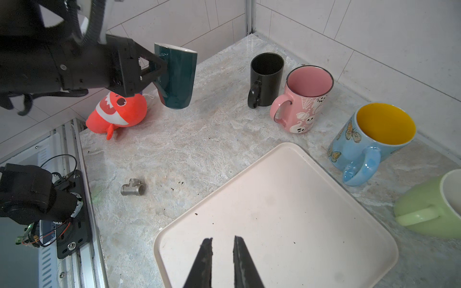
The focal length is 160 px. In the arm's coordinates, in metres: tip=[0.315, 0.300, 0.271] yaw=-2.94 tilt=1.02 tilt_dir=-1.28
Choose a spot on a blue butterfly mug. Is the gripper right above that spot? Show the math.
Blue butterfly mug: at (380, 129)
Where the gripper would land: (238, 257)
Offset right in the picture ≈ 0.276 m
Offset up in the picture ≈ 0.187 m
Picture right, in the arm's axes = (cos(yaw), sin(yaw)) = (cos(-2.94), sin(-2.94)) = (-0.980, -0.200)
Picture up, in the arm's axes = (-sin(yaw), cos(yaw)) = (0.200, -0.980)
Move = offset right × picture right + offset up × picture up = 0.276 × (-0.980, -0.200) + 0.187 × (0.200, -0.980) = (-0.233, -0.238) m
Target = tip + move = (0.315, 0.300) + (-0.233, -0.238) = (0.082, 0.062) m
Distance to move = √((-0.233)² + (-0.238)²) = 0.333 m
Lined up (within 0.02 m)? 0.333 ≥ 0.02, so no
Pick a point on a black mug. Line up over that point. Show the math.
Black mug: at (268, 63)
Where the gripper would land: (238, 257)
Offset right in the picture ≈ 0.105 m
Offset up in the picture ≈ 0.409 m
Picture right, in the arm's axes = (cos(yaw), sin(yaw)) = (cos(-2.94), sin(-2.94)) = (-0.980, -0.200)
Picture up, in the arm's axes = (-sin(yaw), cos(yaw)) = (0.200, -0.980)
Move = offset right × picture right + offset up × picture up = 0.105 × (-0.980, -0.200) + 0.409 × (0.200, -0.980) = (-0.021, -0.422) m
Target = tip + move = (0.315, 0.300) + (-0.021, -0.422) = (0.294, -0.122) m
Distance to move = √((-0.021)² + (-0.422)²) = 0.423 m
Lined up before moving (within 0.02 m)? 0.423 ≥ 0.02, so no
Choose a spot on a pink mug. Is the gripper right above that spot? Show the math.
Pink mug: at (309, 82)
Where the gripper would land: (238, 257)
Offset right in the picture ≈ 0.179 m
Offset up in the picture ≈ 0.305 m
Picture right, in the arm's axes = (cos(yaw), sin(yaw)) = (cos(-2.94), sin(-2.94)) = (-0.980, -0.200)
Picture up, in the arm's axes = (-sin(yaw), cos(yaw)) = (0.200, -0.980)
Move = offset right × picture right + offset up × picture up = 0.179 × (-0.980, -0.200) + 0.305 × (0.200, -0.980) = (-0.114, -0.335) m
Target = tip + move = (0.315, 0.300) + (-0.114, -0.335) = (0.201, -0.035) m
Distance to move = √((-0.114)² + (-0.335)²) = 0.354 m
Lined up (within 0.02 m)? 0.354 ≥ 0.02, so no
